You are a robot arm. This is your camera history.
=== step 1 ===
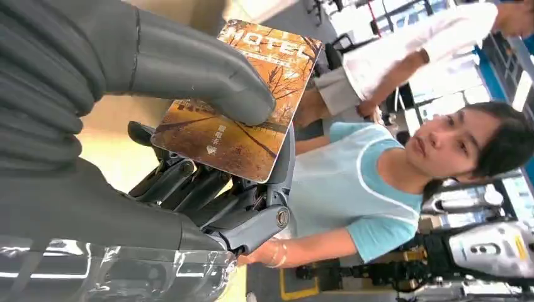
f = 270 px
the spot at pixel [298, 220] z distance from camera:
34.5 in
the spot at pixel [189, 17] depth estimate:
21.7 in
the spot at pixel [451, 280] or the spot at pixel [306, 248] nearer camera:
The spot at pixel [306, 248]
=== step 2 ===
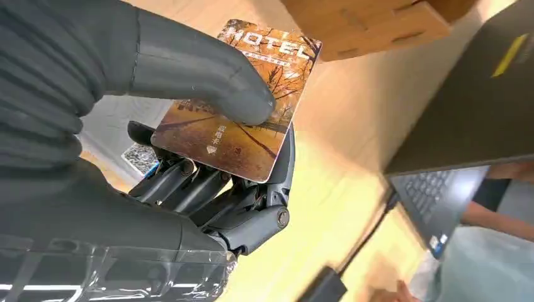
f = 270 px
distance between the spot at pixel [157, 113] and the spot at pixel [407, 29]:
9.0 in
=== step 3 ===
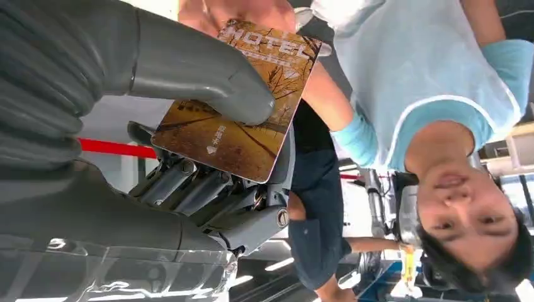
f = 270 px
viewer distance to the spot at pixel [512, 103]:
20.7 in
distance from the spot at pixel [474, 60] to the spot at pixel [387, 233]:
59.0 in
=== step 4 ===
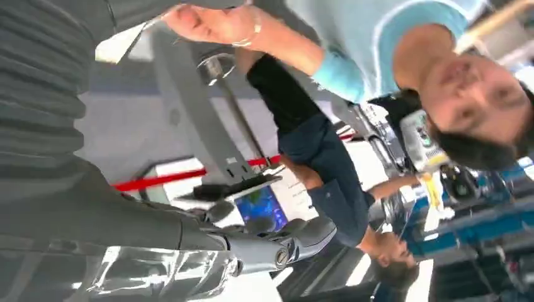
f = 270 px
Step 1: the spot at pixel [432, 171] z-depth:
26.8 in
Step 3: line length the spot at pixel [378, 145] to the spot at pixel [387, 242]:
49.2 in
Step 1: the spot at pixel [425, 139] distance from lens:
26.7 in
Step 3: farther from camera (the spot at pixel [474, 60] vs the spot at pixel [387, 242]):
The spot at pixel [387, 242]
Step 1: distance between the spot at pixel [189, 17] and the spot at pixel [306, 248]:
23.2 in
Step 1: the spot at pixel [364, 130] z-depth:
34.0 in
